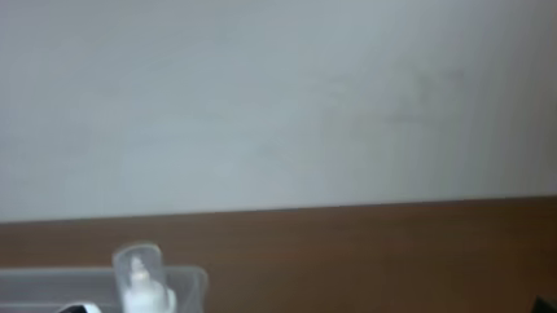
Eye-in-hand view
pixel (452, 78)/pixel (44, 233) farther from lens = pixel (44, 233)
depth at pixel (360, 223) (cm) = 59
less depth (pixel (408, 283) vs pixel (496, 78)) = pixel (408, 283)
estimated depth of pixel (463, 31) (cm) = 55
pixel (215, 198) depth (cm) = 67
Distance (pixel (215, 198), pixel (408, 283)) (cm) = 33
